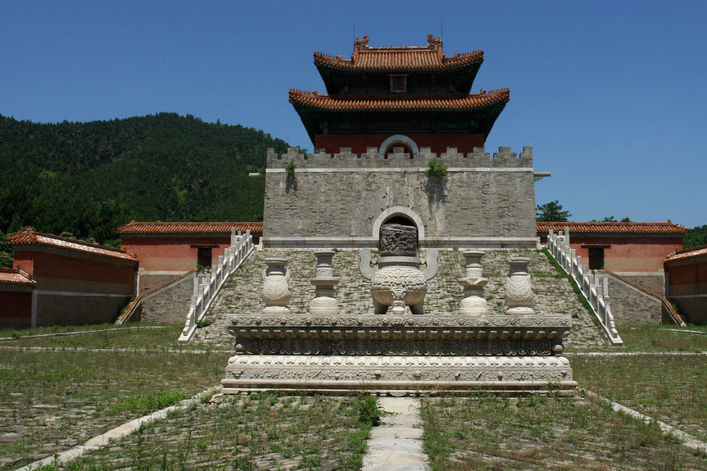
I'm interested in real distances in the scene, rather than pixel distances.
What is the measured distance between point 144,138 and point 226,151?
39.4ft

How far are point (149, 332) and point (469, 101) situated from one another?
15.5m

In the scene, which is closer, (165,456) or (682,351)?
(165,456)

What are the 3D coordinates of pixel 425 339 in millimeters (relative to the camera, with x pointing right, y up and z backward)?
(946, -1361, -7262)

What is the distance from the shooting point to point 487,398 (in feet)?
21.7

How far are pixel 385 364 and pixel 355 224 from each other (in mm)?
15456

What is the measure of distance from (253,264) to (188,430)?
47.8 ft

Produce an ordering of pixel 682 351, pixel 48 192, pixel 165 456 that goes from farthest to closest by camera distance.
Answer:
pixel 48 192
pixel 682 351
pixel 165 456

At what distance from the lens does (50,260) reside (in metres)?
20.1

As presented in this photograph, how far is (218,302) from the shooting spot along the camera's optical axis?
16612 millimetres

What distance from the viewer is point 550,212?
124ft

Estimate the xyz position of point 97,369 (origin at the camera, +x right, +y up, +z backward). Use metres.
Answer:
(-4.33, -2.29, -9.64)

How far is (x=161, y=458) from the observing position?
14.0 ft

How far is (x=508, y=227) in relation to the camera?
2211 cm

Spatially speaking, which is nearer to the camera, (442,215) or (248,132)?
(442,215)

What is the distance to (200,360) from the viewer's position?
1116cm

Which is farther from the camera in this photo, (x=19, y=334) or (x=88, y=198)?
(x=88, y=198)

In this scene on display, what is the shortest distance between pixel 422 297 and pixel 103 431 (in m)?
4.59

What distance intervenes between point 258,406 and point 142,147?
72.2 meters

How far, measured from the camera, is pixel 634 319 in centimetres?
2174

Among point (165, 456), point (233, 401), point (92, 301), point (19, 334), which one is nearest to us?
point (165, 456)

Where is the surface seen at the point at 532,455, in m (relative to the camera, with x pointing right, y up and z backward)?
(1.38, -1.69, -4.17)

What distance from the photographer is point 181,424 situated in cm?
547
